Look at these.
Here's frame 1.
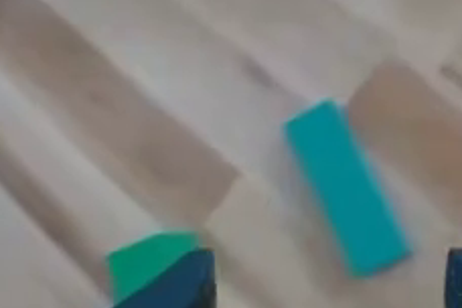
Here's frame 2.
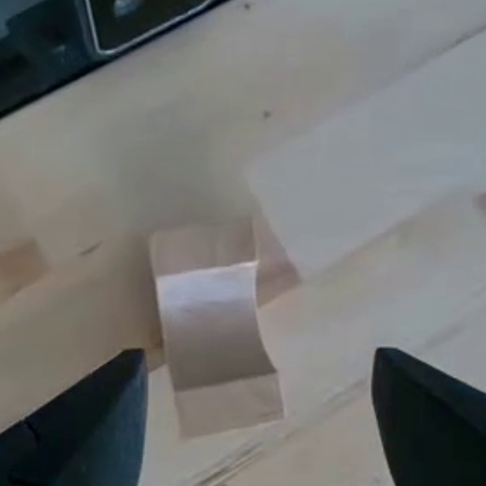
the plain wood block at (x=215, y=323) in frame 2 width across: 1 inch.
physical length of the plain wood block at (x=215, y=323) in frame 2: 2 inches.
